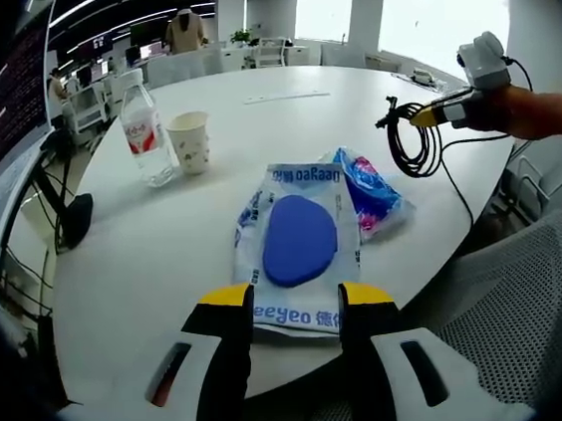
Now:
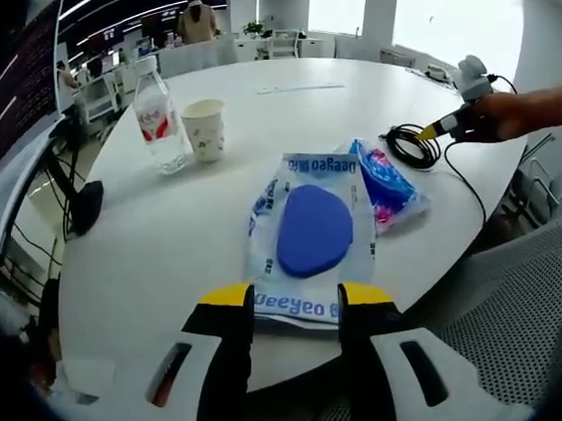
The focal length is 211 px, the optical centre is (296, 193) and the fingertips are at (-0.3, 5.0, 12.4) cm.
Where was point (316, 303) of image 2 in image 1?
[302, 311]
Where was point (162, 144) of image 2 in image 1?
[149, 157]
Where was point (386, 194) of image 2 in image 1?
[370, 202]
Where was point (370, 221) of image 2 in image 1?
[354, 229]
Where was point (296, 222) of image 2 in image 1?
[281, 232]
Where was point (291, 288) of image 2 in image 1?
[277, 297]
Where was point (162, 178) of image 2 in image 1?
[150, 191]
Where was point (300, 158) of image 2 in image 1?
[284, 169]
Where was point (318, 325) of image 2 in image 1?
[304, 333]
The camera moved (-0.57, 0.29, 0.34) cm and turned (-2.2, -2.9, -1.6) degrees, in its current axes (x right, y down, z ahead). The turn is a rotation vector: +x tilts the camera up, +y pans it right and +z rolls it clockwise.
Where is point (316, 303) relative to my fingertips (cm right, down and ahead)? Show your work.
Same point in image 1: (302, 311)
Lens distortion: too large to triangulate
Depth: about 15.2 cm
Right of the camera: about 1.6 cm
Down from the camera: about 8.8 cm
From the fingertips = (right, down, depth) - fingertips = (1.6, 8.8, 15.2) - (-0.3, 5.0, 12.4) = (1.9, 3.8, 2.8) cm
Between the fingers? no
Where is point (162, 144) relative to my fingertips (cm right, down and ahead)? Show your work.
Same point in image 1: (149, 157)
Lens distortion: too large to triangulate
Depth: about 23.9 cm
Right of the camera: about -18.1 cm
Down from the camera: about -6.6 cm
From the fingertips = (right, down, depth) - fingertips = (-18.1, -6.6, 23.9) - (-0.3, 5.0, 12.4) = (-17.8, -11.6, 11.5) cm
Between the fingers? no
